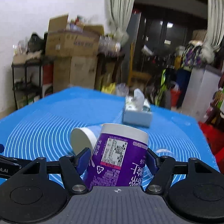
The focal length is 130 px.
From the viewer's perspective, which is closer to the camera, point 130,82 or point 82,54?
point 82,54

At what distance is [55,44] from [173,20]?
113.96 inches

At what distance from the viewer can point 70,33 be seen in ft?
2.762

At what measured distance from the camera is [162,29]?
8.143 feet

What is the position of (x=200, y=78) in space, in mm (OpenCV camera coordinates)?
(995, -403, 1173)

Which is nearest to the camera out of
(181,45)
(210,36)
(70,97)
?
(70,97)

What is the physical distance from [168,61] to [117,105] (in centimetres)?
119.7

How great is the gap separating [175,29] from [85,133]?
130.76 inches

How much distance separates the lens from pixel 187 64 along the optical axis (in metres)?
1.682

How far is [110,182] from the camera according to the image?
0.322ft

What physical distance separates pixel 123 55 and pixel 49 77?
1.160 m

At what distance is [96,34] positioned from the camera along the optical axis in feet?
3.754

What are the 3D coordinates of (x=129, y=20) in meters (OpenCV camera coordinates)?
(0.246, -1.461, 1.656)

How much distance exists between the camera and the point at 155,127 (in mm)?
413

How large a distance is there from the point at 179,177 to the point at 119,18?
215.5cm

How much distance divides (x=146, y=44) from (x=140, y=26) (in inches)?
25.63

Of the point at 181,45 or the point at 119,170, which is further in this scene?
the point at 181,45

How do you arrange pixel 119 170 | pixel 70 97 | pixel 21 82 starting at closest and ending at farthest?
pixel 119 170 < pixel 70 97 < pixel 21 82

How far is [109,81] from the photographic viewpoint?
1820mm

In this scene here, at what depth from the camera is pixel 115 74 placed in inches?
76.78

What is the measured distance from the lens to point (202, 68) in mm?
1146

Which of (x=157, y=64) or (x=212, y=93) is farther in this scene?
(x=157, y=64)

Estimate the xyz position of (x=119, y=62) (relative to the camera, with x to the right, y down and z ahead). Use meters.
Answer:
(0.099, -0.754, 1.852)
